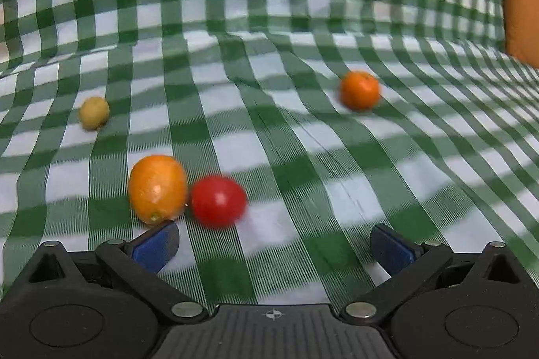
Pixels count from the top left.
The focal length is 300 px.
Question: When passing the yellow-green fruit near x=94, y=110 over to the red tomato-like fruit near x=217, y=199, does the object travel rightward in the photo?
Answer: yes

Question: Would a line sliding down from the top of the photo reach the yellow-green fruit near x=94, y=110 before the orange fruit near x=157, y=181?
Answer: yes

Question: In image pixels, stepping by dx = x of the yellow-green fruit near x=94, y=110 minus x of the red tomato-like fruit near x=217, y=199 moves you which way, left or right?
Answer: left

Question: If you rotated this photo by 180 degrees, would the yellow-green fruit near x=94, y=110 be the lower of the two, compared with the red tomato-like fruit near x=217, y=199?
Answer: yes

